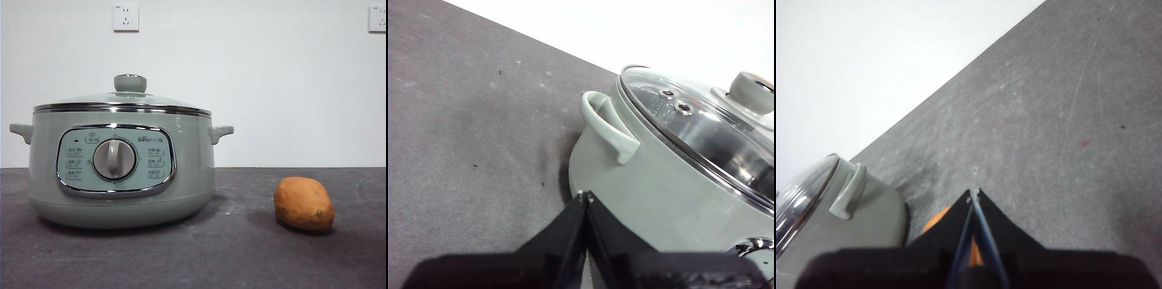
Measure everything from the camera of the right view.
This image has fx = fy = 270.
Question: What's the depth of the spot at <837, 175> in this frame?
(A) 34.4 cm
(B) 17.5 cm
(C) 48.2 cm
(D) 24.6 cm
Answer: (A)

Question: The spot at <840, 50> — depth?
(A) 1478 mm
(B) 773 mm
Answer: (B)

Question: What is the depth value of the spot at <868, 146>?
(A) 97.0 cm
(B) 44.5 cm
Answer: (A)

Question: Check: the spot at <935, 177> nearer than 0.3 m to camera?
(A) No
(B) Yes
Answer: (A)

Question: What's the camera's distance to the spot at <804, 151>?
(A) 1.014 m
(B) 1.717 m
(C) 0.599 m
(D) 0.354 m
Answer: (A)

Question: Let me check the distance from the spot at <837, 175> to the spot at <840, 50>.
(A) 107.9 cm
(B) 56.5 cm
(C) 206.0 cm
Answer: (B)

